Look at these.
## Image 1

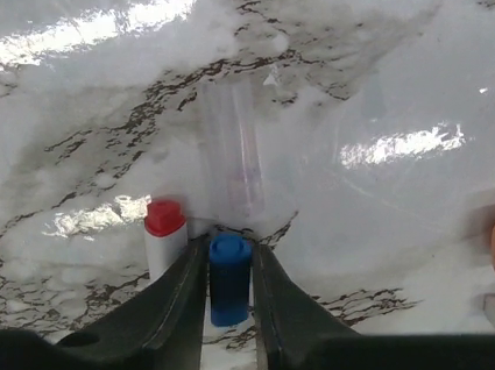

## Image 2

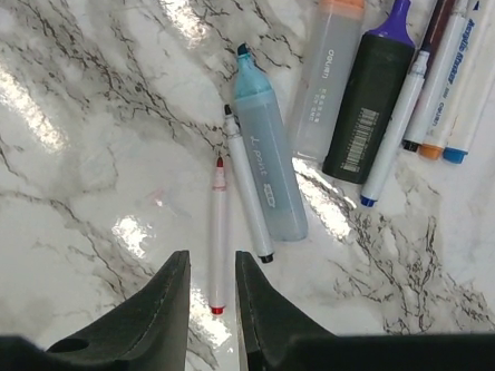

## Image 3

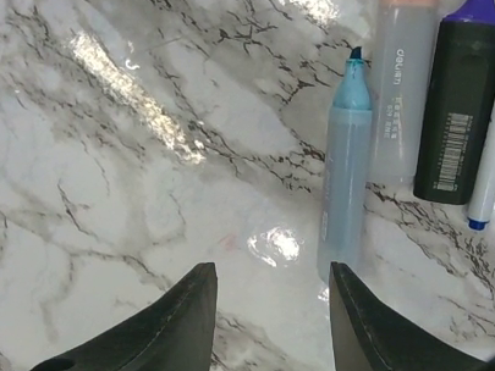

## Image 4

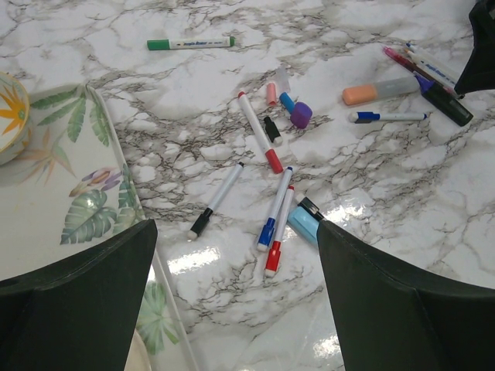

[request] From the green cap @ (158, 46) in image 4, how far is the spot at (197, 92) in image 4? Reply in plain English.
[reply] From the green cap @ (158, 46) in image 4 to the spot at (197, 92) in image 4 it is 9.1 cm.
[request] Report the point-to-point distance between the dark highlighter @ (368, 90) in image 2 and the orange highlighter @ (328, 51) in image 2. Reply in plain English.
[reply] The estimated distance from the orange highlighter @ (328, 51) in image 2 to the dark highlighter @ (368, 90) in image 2 is 2.8 cm.
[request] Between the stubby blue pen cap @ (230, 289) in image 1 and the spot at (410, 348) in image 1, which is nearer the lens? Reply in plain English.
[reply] In the comparison between the spot at (410, 348) in image 1 and the stubby blue pen cap @ (230, 289) in image 1, the closer to the camera is the spot at (410, 348) in image 1.
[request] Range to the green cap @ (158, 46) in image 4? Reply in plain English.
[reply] The picture puts the green cap @ (158, 46) in image 4 at a depth of 42.4 cm.
